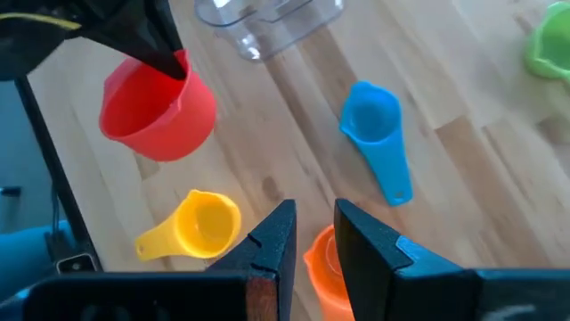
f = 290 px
The depth of the red cup seen at x=179, y=106 relative to the green cup seen at x=547, y=57, from the camera's perspective: closer.
In image terms, the vertical direction the orange cup seen at x=321, y=257 must move to reach the green cup seen at x=547, y=57 is up.
If the robot picked up the green cup seen at x=547, y=57, it would carry it to the red cup seen at x=179, y=106 by moving it to the left in the frame.
Looking at the image, the orange cup seen at x=321, y=257 is positioned relative to the red cup seen at x=179, y=106 in this vertical direction: down.
In this picture, the orange cup seen at x=321, y=257 is positioned, with respect to the green cup seen at x=547, y=57, to the left.
the depth move for the red cup seen at x=179, y=106 to reach the orange cup seen at x=321, y=257, relative to the camera, is farther
